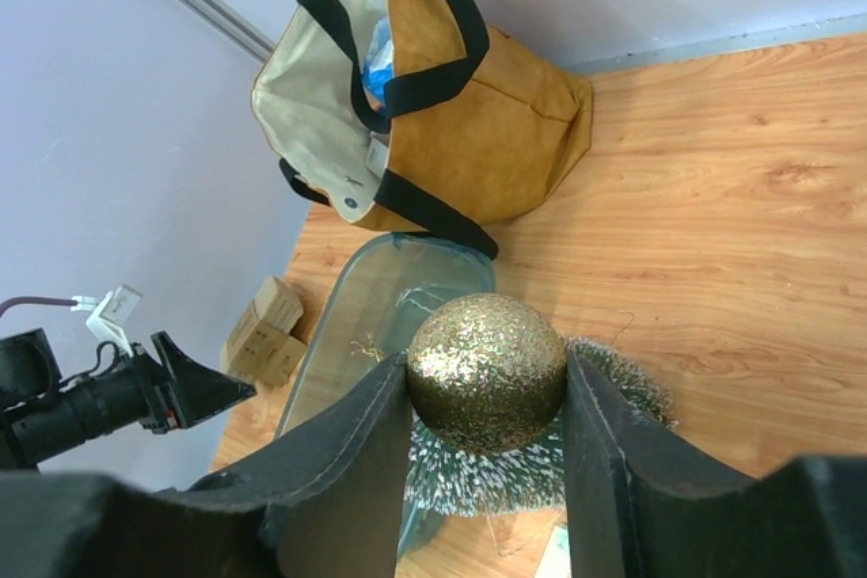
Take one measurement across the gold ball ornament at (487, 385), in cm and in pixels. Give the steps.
True size ≈ 3.7 cm
Edge pixels: (487, 293), (487, 453)
Size in the image = 453 - 293 = 160 px
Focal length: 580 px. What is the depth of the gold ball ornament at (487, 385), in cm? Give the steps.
Distance from the camera = focal length × true size / size in the image = 580 × 3.7 / 160 = 13.4 cm
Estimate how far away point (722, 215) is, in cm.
56.3
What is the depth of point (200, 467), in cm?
94.0
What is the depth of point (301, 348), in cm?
86.1
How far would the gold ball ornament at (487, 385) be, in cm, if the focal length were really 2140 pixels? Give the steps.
Distance from the camera = focal length × true size / size in the image = 2140 × 3.7 / 160 = 49.5 cm
